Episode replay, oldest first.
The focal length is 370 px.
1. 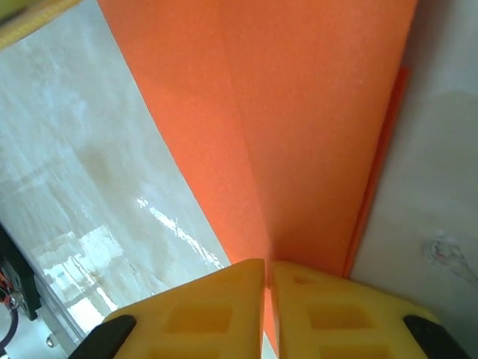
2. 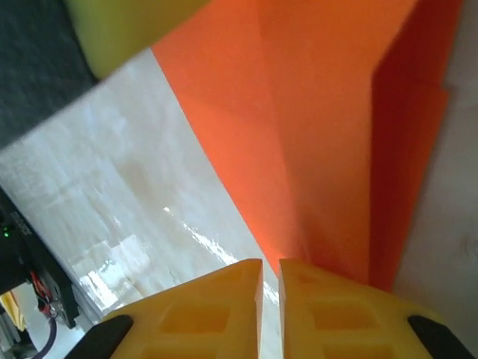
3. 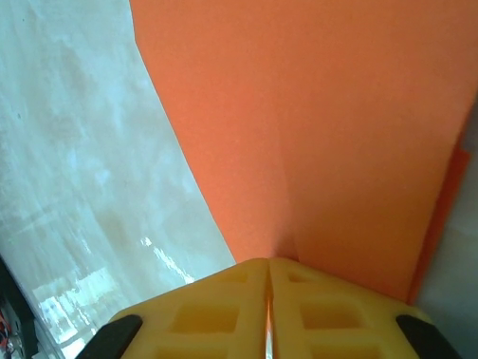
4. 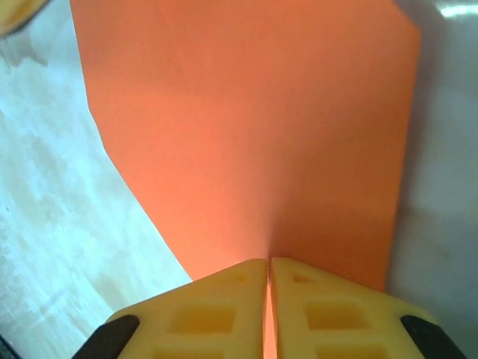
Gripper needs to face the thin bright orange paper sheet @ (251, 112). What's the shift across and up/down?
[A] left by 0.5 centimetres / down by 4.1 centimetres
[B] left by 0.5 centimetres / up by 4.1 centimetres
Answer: B
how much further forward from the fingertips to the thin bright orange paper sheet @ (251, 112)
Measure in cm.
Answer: 0.8 centimetres
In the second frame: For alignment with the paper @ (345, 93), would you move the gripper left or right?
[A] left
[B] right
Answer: B
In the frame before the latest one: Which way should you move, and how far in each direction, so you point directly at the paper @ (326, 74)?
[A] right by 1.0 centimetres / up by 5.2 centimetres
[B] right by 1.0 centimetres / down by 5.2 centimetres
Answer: A
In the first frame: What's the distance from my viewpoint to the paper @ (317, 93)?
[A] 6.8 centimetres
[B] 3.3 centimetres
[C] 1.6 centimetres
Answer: A
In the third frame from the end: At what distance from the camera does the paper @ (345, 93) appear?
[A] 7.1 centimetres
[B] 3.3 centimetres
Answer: A
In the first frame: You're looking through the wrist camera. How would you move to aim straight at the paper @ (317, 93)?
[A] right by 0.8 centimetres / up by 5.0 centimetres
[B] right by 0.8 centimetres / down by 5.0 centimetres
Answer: A
